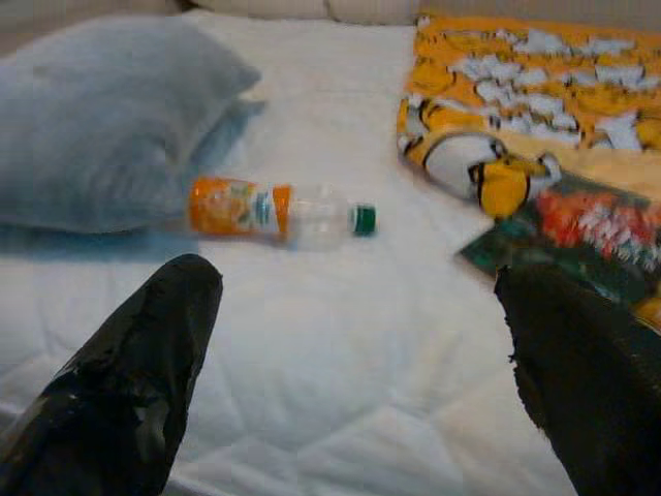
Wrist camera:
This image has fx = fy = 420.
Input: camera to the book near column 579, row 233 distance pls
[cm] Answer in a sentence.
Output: The camera is separated from the book near column 579, row 233 by 39 centimeters.
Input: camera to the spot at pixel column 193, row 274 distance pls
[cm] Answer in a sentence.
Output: The camera is separated from the spot at pixel column 193, row 274 by 9 centimeters.
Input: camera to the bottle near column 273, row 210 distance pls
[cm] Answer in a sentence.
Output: The camera is separated from the bottle near column 273, row 210 by 39 centimeters.
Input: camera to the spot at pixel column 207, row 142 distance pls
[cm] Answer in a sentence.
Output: The camera is separated from the spot at pixel column 207, row 142 by 58 centimeters.
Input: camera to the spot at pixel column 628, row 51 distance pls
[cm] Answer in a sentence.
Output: The camera is separated from the spot at pixel column 628, row 51 by 94 centimeters.
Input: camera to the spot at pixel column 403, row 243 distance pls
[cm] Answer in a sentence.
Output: The camera is separated from the spot at pixel column 403, row 243 by 42 centimeters.
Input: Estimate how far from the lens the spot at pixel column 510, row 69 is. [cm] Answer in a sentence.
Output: From the look of it, the spot at pixel column 510, row 69 is 83 centimeters from the camera.
